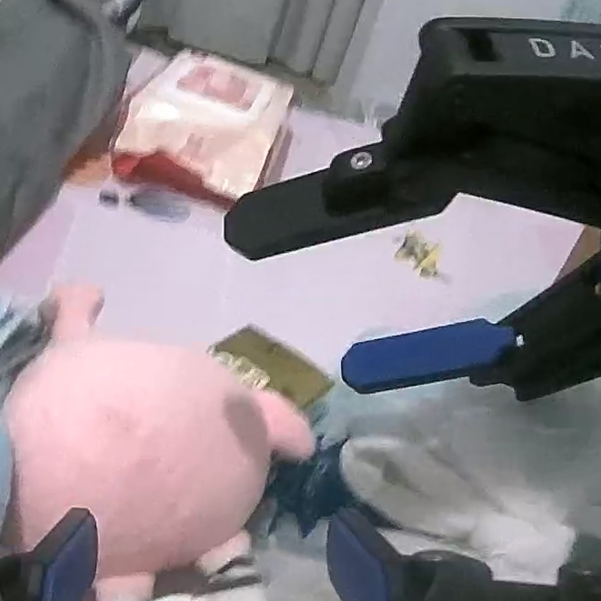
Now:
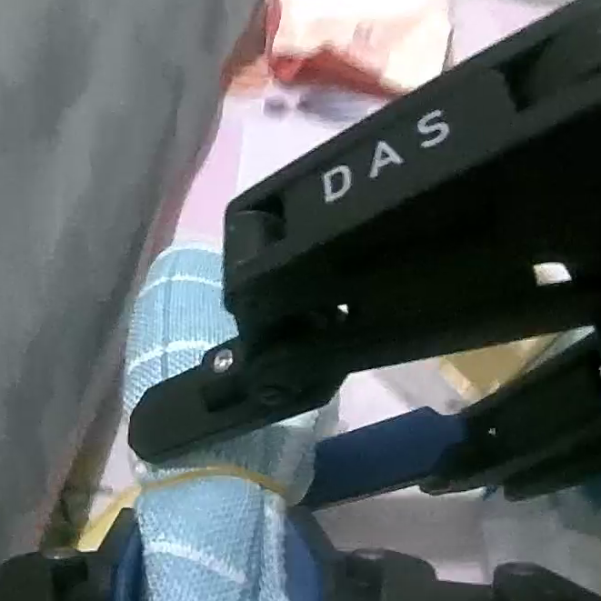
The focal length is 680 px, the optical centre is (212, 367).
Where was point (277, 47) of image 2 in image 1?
[119, 147]
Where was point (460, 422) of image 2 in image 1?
moved
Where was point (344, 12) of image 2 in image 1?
[183, 122]
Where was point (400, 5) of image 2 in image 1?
[233, 121]
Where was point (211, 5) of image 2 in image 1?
[70, 104]
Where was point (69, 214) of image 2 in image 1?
out of view
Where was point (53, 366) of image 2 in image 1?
out of view
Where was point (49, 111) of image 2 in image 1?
out of view
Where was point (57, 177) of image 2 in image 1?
out of view
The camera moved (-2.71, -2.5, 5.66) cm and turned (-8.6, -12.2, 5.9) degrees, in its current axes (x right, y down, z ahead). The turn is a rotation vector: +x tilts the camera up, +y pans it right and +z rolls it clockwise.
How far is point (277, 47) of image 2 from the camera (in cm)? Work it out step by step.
Same point in image 1: (119, 147)
Lens distortion: too large to triangulate
Estimated depth ≈ 36.3 cm
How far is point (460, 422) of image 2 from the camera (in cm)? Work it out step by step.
Same point in image 1: it moved, so can't triangulate
Estimated depth ≈ 16.0 cm
